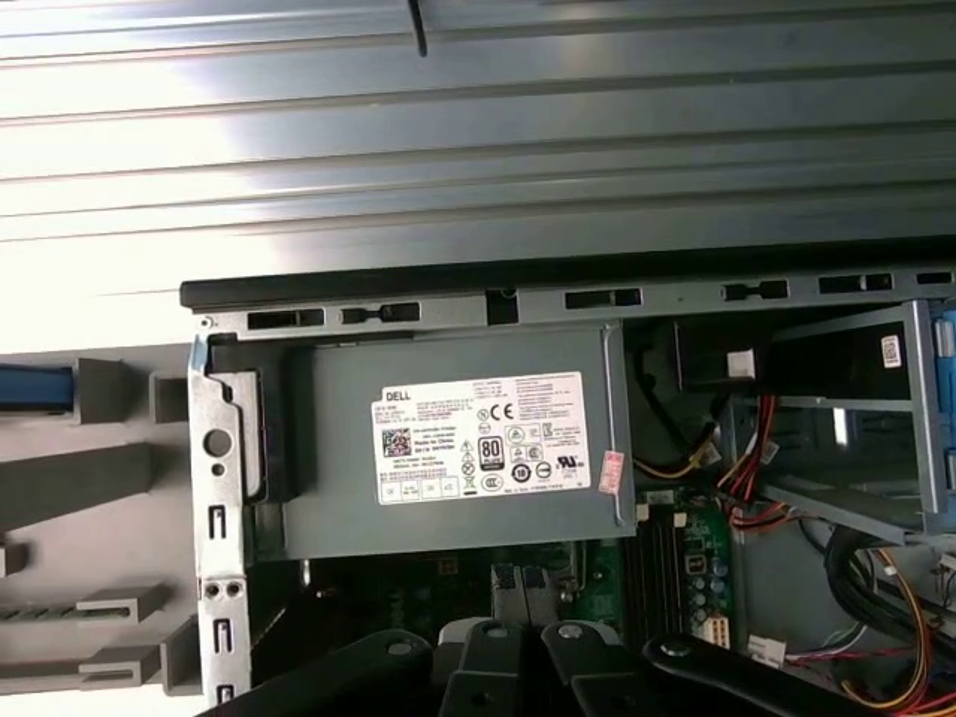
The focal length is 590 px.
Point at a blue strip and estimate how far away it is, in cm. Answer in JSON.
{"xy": [30, 386], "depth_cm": 29.9}
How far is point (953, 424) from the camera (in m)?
0.212
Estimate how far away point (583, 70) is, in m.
0.384
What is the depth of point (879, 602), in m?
0.319
